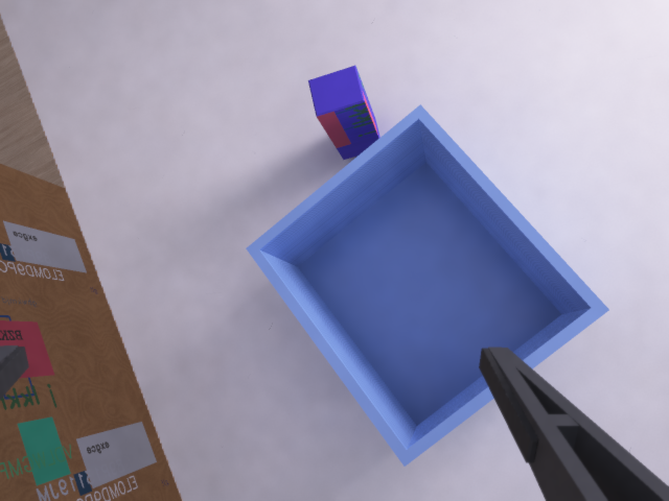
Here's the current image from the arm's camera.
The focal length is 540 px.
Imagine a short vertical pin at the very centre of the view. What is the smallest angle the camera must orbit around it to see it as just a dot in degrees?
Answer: 16 deg
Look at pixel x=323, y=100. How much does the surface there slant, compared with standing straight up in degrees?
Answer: 90 deg
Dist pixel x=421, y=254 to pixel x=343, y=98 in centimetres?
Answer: 11 centimeters
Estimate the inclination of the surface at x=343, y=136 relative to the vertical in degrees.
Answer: 0 deg
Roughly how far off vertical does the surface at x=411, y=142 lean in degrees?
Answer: 0 deg
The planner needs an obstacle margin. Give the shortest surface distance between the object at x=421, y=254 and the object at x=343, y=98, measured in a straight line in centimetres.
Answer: 2 centimeters
